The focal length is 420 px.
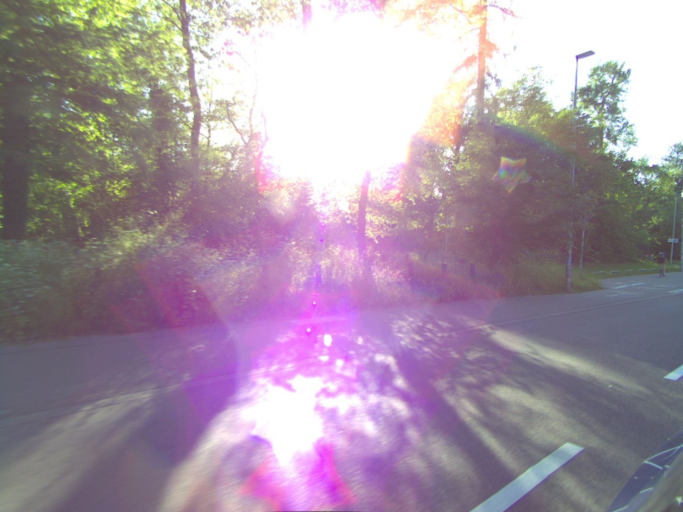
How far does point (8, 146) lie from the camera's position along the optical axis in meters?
8.47

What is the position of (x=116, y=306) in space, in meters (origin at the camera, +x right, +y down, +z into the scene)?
(-3.54, 0.76, 6.49)

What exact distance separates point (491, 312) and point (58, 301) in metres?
8.41

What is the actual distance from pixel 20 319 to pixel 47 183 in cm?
802

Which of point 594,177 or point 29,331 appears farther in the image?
point 594,177

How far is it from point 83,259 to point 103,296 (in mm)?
929

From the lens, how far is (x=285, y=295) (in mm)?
8447

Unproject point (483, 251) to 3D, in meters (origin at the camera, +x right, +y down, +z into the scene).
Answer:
(5.24, -0.18, 16.09)

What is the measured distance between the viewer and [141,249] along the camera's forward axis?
7178mm

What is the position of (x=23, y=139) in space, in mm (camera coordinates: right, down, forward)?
(-7615, -2684, 9716)

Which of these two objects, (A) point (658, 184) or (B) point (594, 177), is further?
(A) point (658, 184)

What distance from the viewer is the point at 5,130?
9309mm

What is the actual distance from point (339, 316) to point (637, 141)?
180ft

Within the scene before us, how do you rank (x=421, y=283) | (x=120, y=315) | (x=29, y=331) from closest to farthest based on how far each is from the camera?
(x=29, y=331) < (x=120, y=315) < (x=421, y=283)

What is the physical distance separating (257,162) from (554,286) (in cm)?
1575

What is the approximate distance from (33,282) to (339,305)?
18.2ft

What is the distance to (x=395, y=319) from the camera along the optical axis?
8.57 m

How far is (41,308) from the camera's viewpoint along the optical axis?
604cm

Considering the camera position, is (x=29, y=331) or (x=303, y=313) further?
(x=303, y=313)

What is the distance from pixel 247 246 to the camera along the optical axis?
28.1 ft

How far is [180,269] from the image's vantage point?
7176 millimetres

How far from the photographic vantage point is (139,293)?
6.96 meters

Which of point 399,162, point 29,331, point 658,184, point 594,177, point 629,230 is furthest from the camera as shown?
point 658,184
